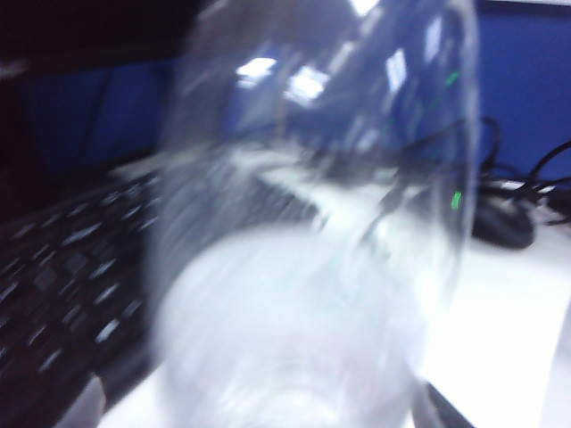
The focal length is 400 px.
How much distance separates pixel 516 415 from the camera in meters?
0.199

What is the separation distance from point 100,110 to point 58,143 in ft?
0.199

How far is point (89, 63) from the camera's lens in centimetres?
27.1

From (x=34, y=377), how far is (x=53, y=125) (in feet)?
1.041

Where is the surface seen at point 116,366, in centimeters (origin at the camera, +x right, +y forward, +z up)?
(-8.2, 19.0, -7.1)

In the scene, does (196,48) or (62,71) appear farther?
(196,48)

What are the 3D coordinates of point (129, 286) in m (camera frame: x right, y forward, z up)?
(-0.094, 0.233, -0.041)

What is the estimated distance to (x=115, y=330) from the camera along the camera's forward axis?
206 mm

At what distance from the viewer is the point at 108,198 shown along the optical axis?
0.302 meters

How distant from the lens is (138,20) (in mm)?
292

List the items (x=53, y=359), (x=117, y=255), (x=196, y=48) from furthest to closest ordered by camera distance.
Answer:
(x=196, y=48) > (x=117, y=255) > (x=53, y=359)

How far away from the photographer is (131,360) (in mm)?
195

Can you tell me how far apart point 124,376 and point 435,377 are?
158mm

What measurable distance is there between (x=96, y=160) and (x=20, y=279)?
11.09 inches

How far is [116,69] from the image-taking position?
18.10 inches

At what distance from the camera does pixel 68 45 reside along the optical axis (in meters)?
0.255

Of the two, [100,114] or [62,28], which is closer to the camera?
[62,28]

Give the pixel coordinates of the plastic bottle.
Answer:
[312,224]
